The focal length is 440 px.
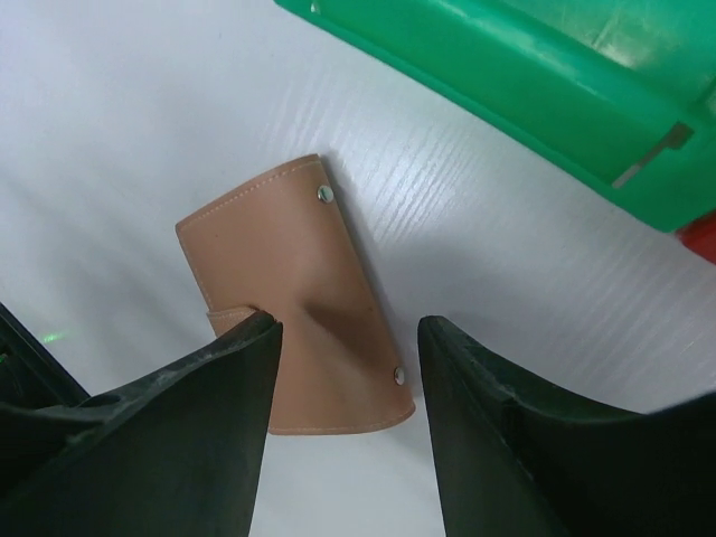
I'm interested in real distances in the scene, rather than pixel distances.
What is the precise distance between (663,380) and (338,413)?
0.110 meters

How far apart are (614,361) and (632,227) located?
0.043 meters

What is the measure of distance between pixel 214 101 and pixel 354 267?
0.094 m

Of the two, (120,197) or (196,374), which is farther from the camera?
(120,197)

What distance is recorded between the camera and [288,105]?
16.6cm

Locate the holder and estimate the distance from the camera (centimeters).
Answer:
(293, 279), 16.4 centimeters

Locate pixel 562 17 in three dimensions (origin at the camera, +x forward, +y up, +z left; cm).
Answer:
(11.5, 6.5, -5.5)

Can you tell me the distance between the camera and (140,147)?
0.212 m

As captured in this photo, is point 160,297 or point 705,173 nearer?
point 705,173

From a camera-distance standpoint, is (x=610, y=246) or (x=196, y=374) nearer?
(x=196, y=374)

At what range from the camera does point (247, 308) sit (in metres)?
0.177

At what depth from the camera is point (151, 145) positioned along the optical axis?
0.684 feet

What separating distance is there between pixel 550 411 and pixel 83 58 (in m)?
0.253

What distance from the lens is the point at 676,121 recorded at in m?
0.078

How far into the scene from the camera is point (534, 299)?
143mm

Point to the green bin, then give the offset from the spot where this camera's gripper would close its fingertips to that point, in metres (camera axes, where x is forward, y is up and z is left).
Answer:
(526, 90), offset (-0.058, 0.055, -0.038)

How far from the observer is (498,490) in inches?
2.70

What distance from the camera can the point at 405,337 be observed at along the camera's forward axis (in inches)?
6.73

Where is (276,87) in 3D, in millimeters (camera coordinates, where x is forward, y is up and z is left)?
(167, 68, 30)
